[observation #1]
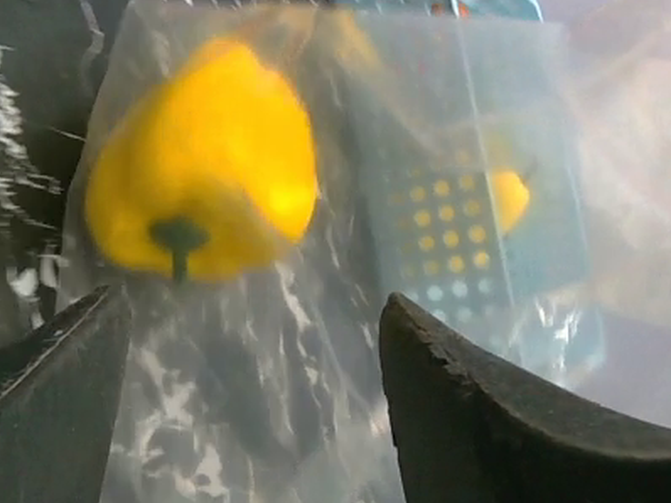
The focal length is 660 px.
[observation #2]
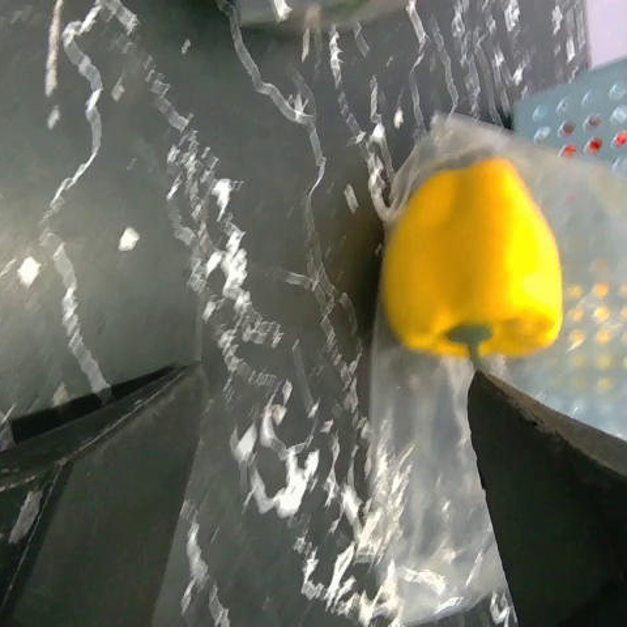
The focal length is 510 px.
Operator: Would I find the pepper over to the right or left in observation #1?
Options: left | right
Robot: left
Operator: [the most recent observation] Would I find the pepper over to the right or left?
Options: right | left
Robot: right
